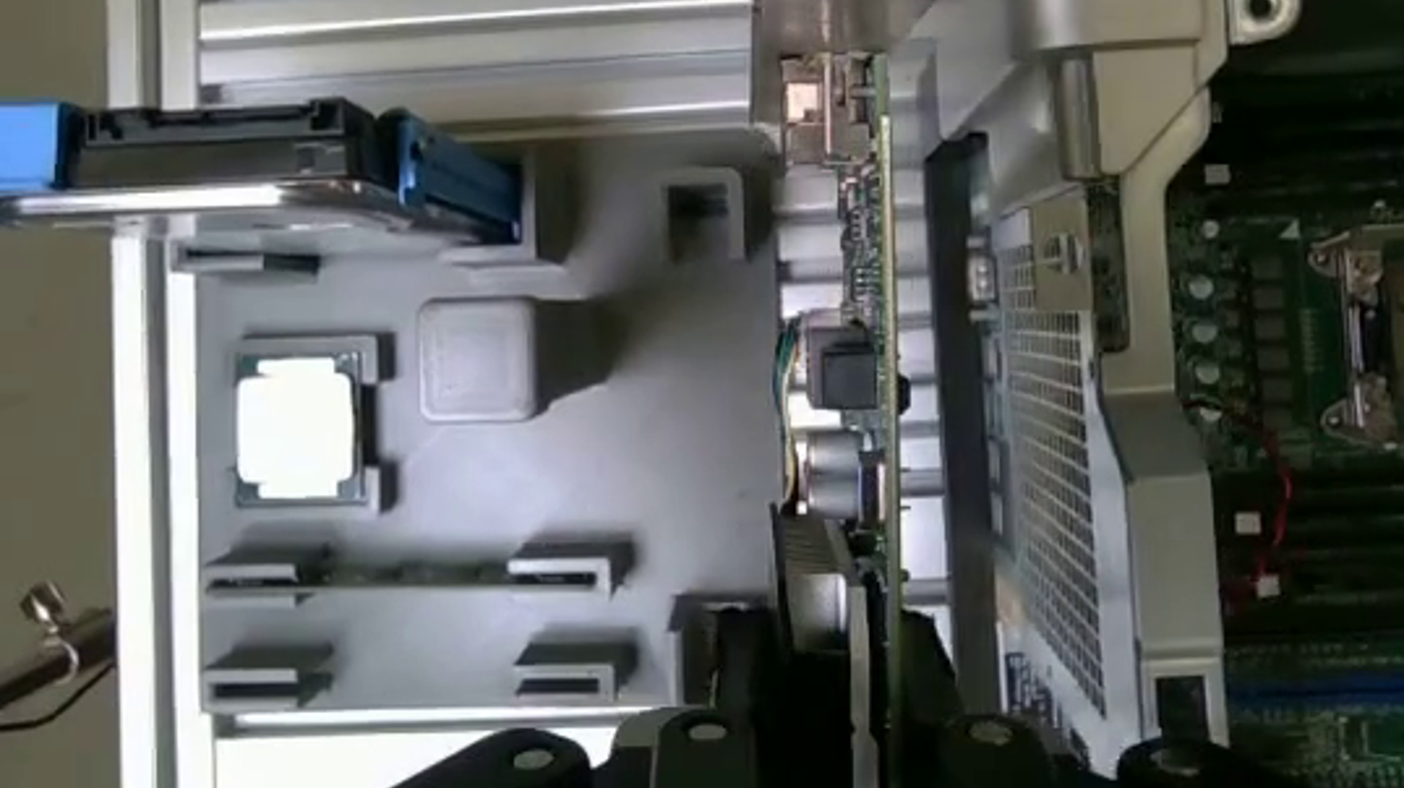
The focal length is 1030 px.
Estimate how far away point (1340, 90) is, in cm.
35.4
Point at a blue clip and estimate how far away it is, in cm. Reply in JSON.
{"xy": [3, 150], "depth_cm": 23.2}
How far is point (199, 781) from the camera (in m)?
0.384
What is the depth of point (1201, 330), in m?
0.348
